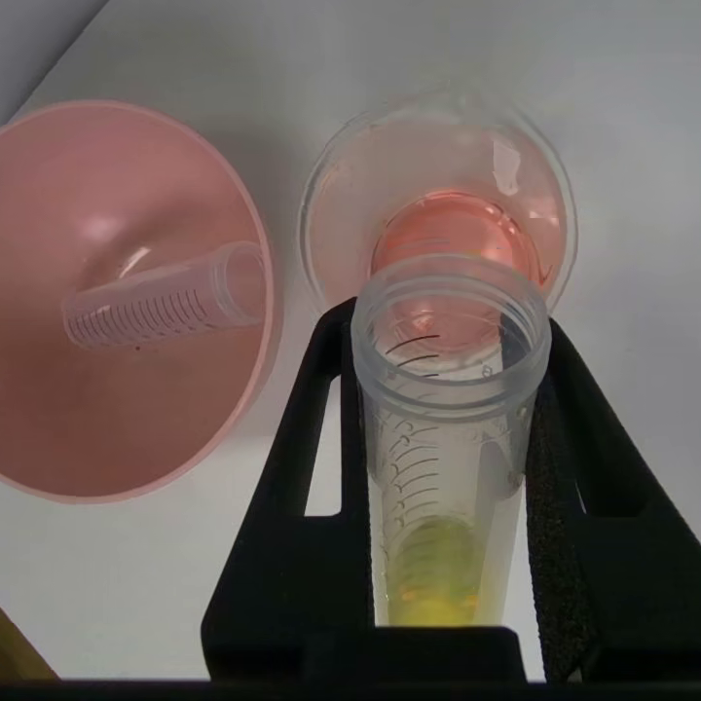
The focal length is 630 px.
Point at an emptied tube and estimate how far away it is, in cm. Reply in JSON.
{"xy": [167, 307], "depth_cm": 24.9}
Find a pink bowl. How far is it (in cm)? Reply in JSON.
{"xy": [8, 427], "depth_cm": 25.5}
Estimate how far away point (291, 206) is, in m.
0.299
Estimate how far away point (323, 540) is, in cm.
7.5
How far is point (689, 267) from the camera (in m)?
0.269
